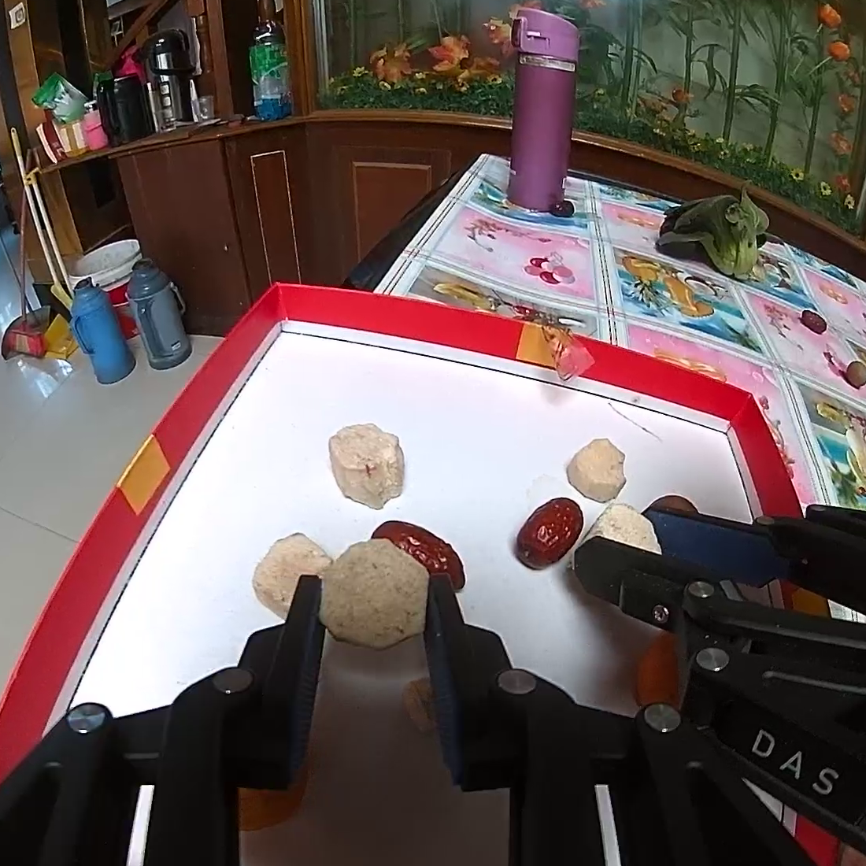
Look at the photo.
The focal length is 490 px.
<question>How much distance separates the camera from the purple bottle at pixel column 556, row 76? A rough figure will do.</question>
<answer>around 31 centimetres</answer>
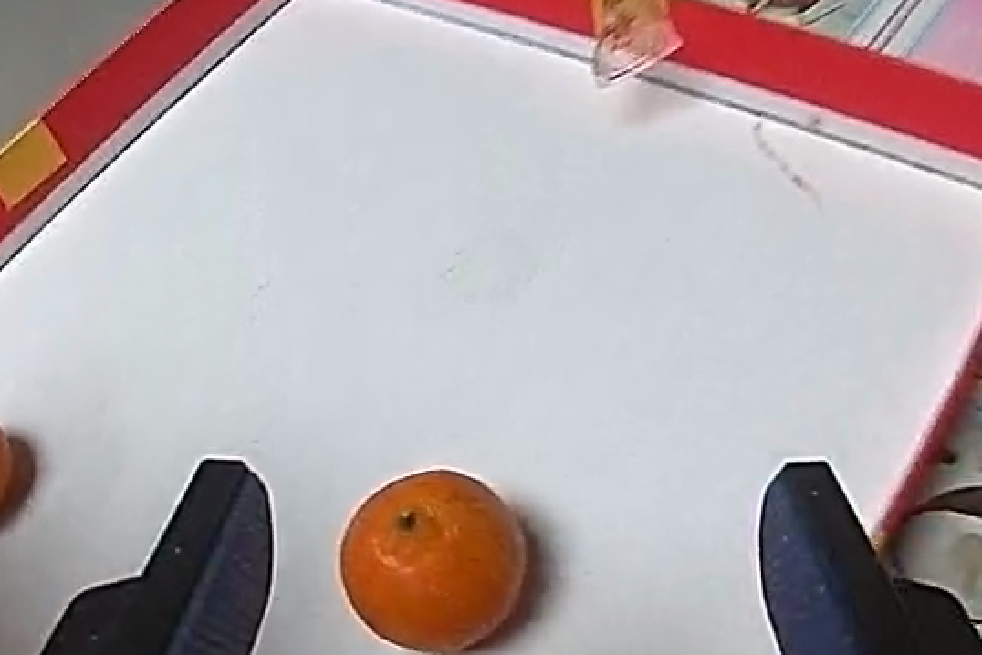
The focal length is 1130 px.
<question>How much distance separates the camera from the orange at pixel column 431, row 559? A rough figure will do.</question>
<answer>around 19 centimetres</answer>
